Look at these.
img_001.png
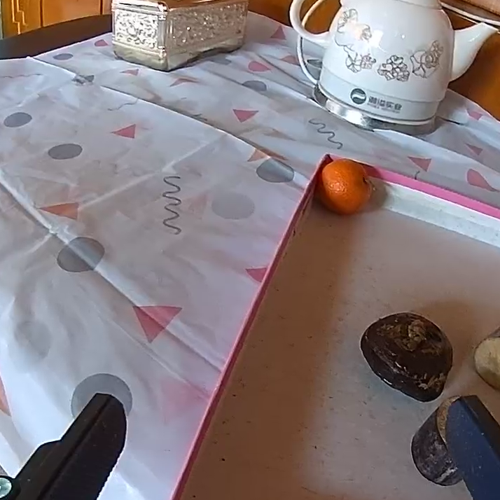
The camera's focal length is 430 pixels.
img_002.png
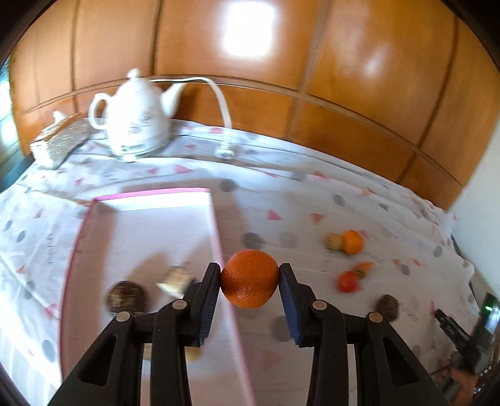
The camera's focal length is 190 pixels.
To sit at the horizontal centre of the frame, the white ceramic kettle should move right.
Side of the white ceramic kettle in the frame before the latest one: right.
